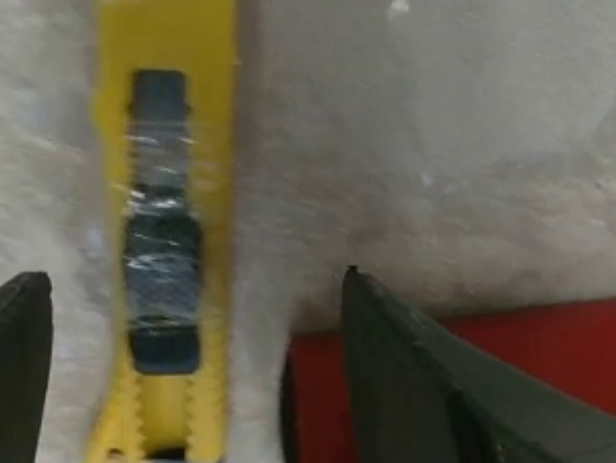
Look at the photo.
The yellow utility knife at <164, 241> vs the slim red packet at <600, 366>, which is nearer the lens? The yellow utility knife, by the look of it.
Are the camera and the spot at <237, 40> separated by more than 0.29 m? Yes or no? No.
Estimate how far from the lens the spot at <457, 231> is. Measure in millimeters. The spot at <457, 231> sits about 166 mm away.
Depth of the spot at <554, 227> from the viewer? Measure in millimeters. 168 mm or so.
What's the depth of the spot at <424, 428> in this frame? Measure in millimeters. That's 98 mm.
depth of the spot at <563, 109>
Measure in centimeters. I'd say 15.3 cm.
